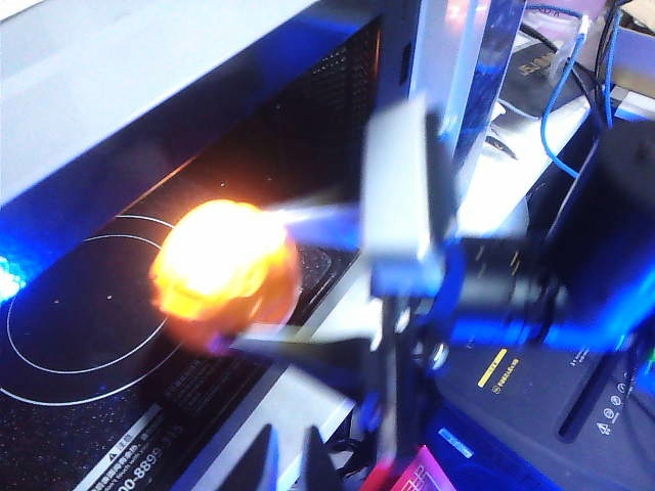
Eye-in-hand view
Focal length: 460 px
Distance from camera: which is greater, the point at (119, 137) or the point at (499, 263)? Format: JSON
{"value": "point at (499, 263)"}

does the point at (208, 36) sit closer to the lens than the orange at (220, 266) does
Format: JSON
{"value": true}

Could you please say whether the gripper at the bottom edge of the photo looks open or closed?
The dark fingertips at the bottom edge appear to be slightly open, with a gap between them.

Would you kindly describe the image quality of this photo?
The photo is blurry in places, with strong blue light and an overexposed bright spot.

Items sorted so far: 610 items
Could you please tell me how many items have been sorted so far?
So far, 610 items have been sorted.

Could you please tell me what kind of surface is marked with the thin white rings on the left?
A black, glossy cooktop-like surface.

